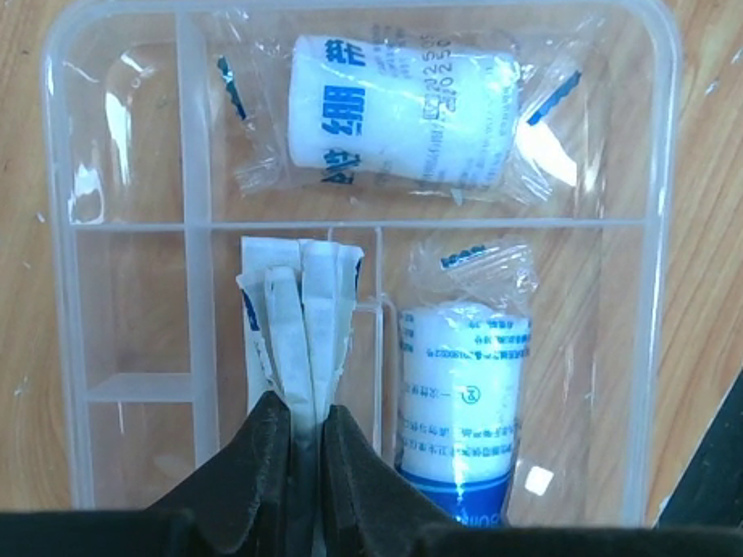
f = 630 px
**How wide is the white roll at (423,113), so I know how far to open the claw?**
Around 0.030 metres

**The white roll at (423,113) length?**
Around 0.055 metres

**Depth estimate for the white roll at (423,113), please.**
Around 0.149 metres

